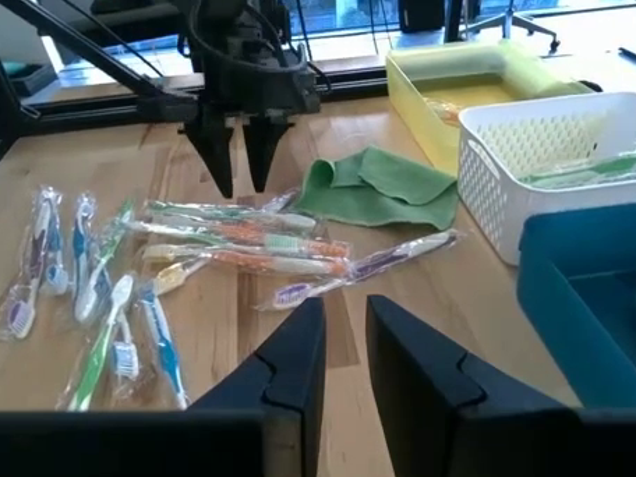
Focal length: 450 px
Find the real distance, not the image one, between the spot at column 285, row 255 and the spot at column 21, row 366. About 22.2 centimetres.
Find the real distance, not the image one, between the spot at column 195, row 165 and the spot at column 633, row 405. About 47.3 centimetres.
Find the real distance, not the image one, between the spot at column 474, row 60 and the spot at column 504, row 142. About 27.6 centimetres.
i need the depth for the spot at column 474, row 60 About 67.0 centimetres.
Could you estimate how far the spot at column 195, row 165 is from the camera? About 54.6 centimetres.
